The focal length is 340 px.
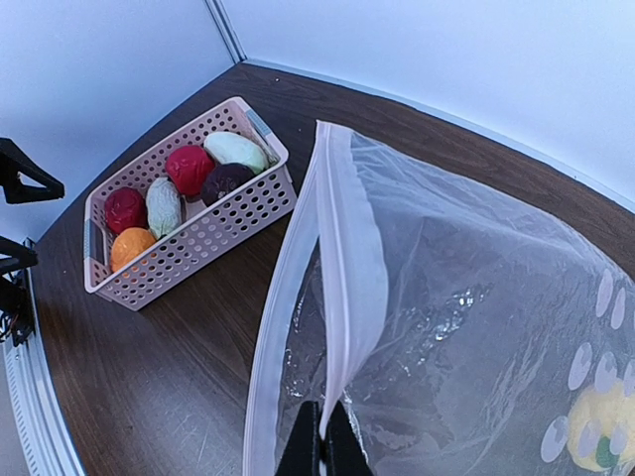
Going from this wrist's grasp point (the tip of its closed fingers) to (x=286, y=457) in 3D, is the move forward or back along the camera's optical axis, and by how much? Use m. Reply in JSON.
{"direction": "back", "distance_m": 0.028}

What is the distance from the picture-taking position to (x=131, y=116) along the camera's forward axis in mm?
670

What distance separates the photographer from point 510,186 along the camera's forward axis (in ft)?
1.19

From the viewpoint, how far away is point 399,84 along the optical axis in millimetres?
505

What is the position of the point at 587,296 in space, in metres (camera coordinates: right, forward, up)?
(0.269, 0.264, -0.061)

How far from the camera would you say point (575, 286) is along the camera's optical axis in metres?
0.27

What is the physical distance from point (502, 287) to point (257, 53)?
73.8 cm

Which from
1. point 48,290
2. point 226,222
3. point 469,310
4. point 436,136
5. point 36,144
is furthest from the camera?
point 36,144

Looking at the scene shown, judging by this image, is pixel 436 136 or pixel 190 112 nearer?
pixel 436 136

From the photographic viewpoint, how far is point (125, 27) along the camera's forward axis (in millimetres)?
561

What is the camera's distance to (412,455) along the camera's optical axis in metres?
0.24

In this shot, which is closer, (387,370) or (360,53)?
(387,370)

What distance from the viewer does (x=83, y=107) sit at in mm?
578

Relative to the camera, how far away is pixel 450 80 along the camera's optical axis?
425 mm

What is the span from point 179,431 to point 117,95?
27.48 inches

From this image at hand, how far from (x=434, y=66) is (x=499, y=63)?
10.6 centimetres

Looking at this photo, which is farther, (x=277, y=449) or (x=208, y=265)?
(x=208, y=265)

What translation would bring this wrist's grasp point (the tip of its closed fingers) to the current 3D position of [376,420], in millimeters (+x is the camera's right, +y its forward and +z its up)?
(45, 166, -105)

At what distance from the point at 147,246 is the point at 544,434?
0.49 meters

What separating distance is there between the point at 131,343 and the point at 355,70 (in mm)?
562

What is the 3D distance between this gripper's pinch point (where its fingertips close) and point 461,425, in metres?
0.22

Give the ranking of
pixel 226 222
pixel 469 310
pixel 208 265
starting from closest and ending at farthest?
pixel 469 310
pixel 226 222
pixel 208 265

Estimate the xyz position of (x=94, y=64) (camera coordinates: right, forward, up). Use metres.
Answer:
(-0.498, 0.553, 0.374)

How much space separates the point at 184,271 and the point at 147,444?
218mm

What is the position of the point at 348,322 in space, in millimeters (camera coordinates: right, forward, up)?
(8, 96, -25)

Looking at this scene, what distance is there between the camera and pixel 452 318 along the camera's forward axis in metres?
0.30

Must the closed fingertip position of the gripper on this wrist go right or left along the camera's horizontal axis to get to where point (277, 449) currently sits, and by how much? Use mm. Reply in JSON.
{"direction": "left", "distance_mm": 44}
